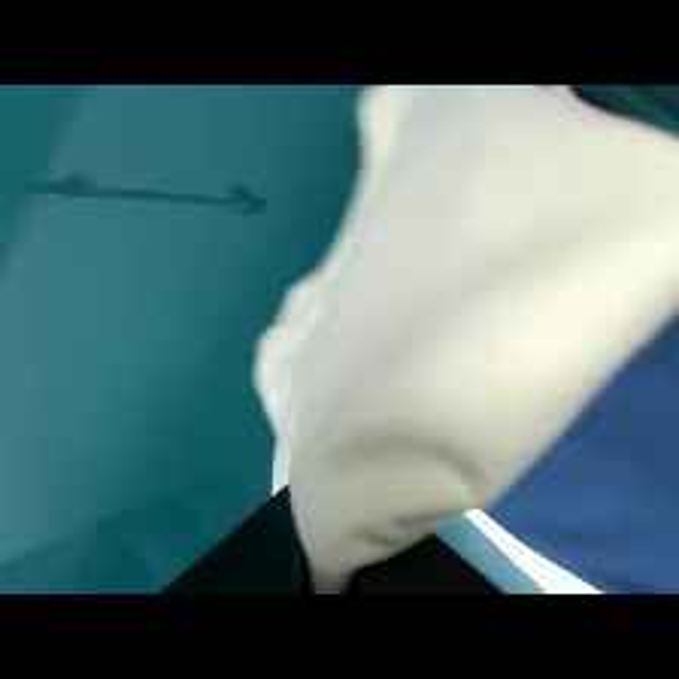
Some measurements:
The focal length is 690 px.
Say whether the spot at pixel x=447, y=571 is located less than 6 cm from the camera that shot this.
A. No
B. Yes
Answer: A. No
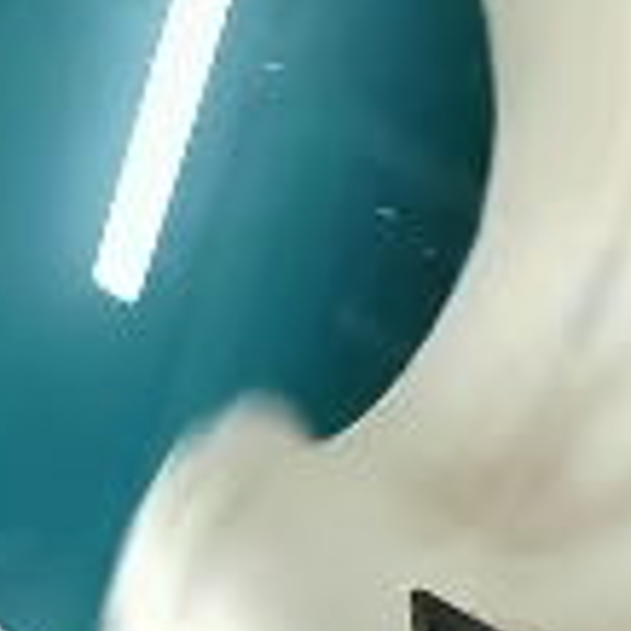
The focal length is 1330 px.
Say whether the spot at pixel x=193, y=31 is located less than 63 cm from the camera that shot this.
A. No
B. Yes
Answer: B. Yes
